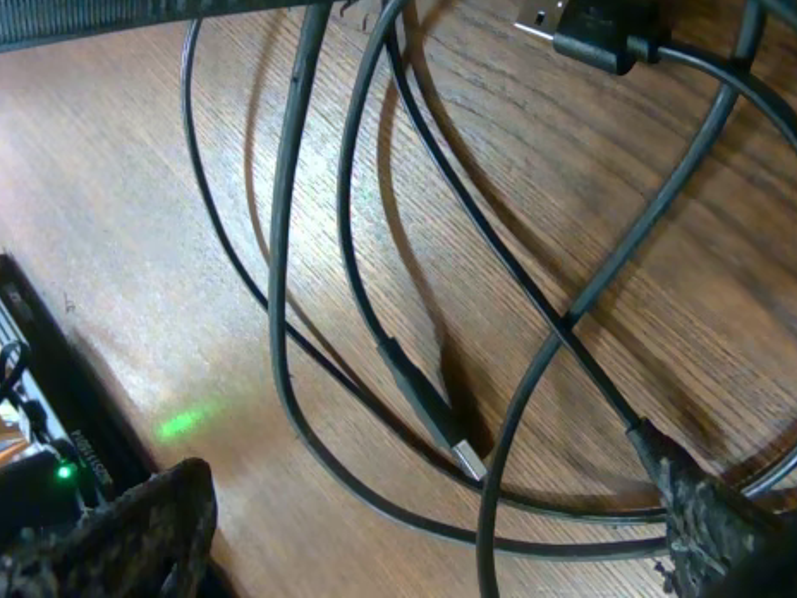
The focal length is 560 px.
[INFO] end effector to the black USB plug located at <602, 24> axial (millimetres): 53
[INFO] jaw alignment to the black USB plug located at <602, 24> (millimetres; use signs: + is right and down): [+31, -73]
